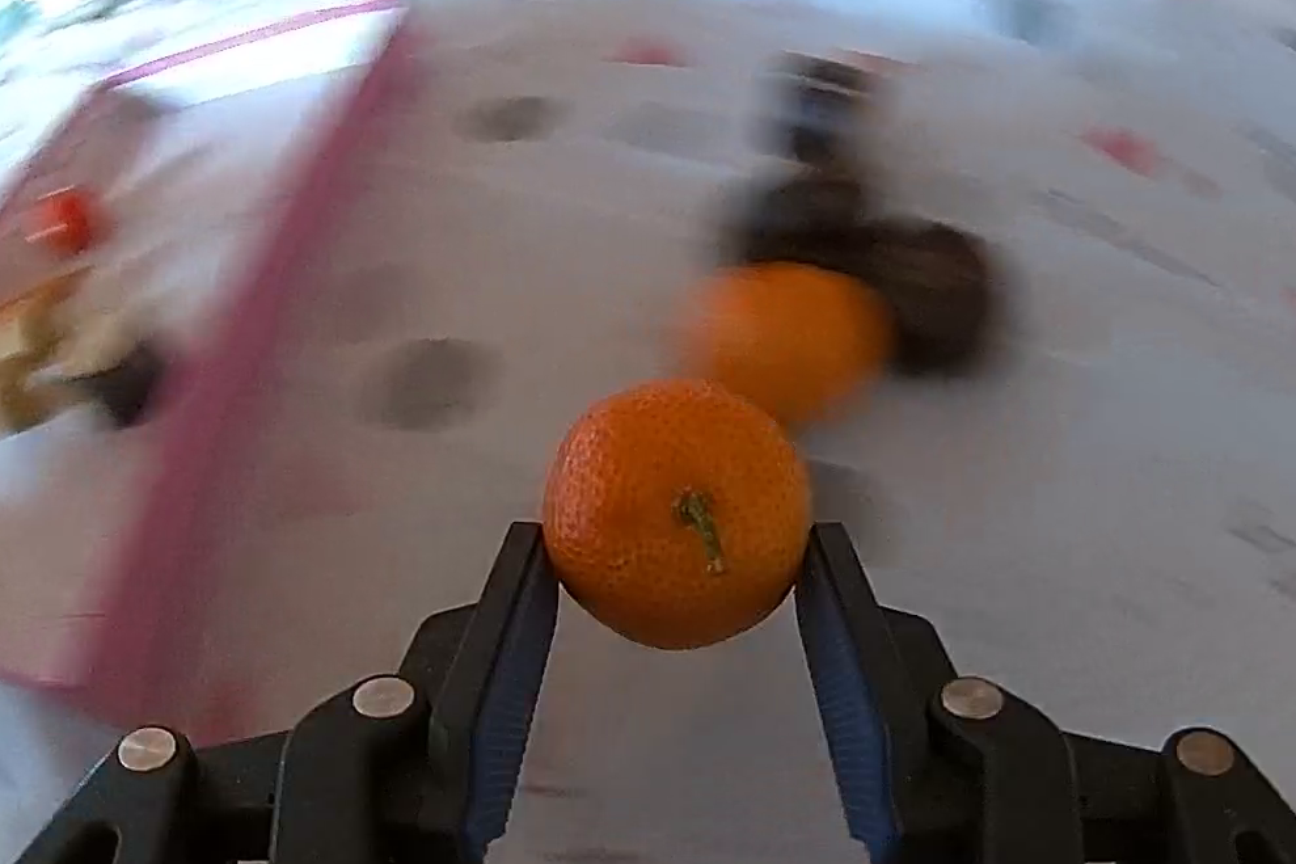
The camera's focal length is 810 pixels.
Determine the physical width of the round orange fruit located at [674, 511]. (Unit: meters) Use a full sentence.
The breadth of the round orange fruit located at [674, 511] is about 0.037 meters.

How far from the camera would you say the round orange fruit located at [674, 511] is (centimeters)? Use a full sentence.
The camera is separated from the round orange fruit located at [674, 511] by 10.2 centimeters.

